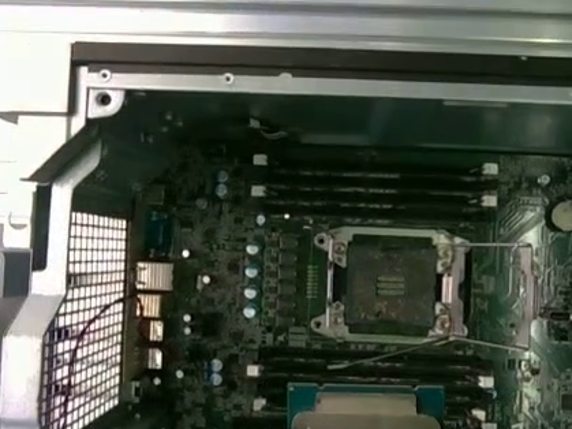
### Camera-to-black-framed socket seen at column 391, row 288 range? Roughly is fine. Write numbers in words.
thirty-five centimetres

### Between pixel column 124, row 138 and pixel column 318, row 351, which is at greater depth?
pixel column 318, row 351

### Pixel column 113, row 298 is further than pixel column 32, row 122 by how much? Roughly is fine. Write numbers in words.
nine centimetres

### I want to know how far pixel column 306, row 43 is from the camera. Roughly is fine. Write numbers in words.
thirty-nine centimetres

